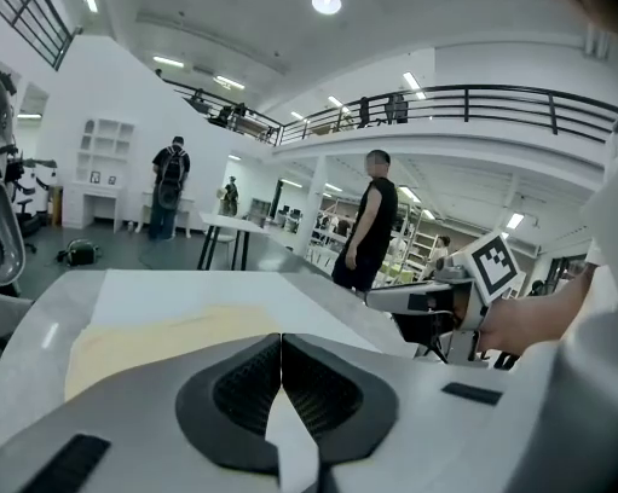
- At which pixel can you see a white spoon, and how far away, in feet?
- I don't see the white spoon anywhere in the frame.
